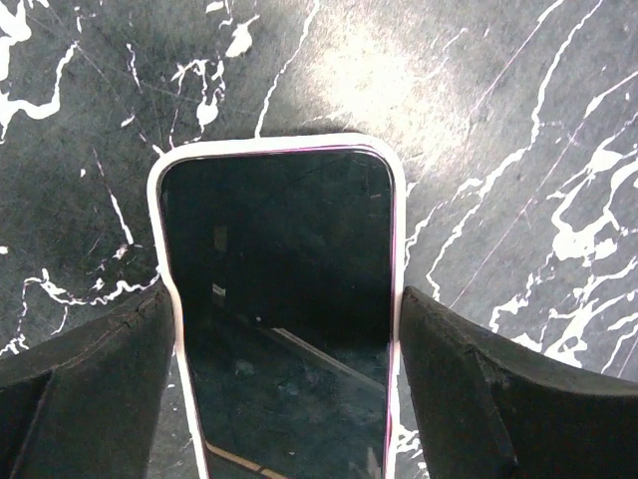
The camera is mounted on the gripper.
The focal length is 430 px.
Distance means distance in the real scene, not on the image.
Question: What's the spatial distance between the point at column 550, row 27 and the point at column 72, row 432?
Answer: Straight line: 16.0 cm.

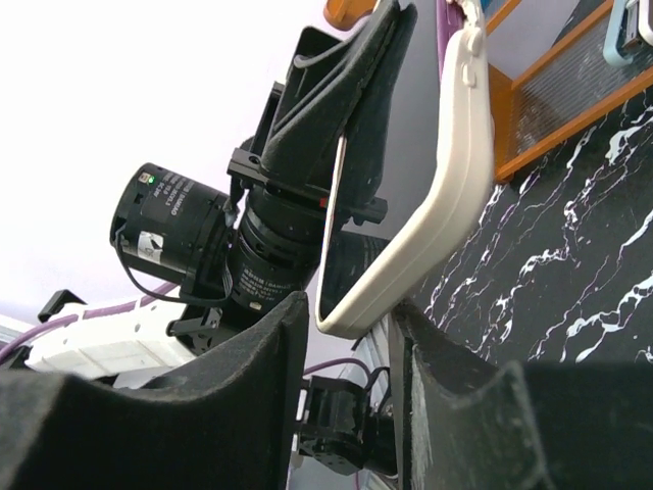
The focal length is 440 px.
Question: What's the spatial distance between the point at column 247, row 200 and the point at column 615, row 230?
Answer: Straight line: 32.4 cm.

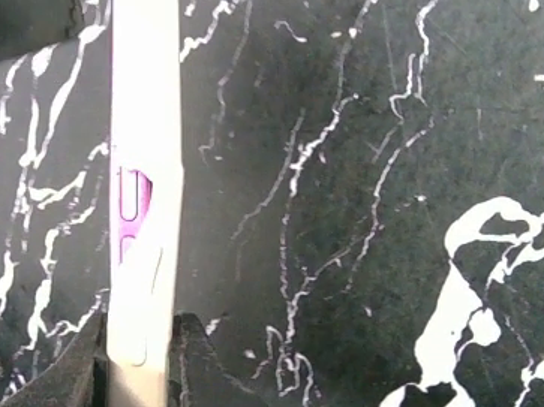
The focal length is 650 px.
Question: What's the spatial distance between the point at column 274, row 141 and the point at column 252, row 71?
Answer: Straight line: 2.6 cm.

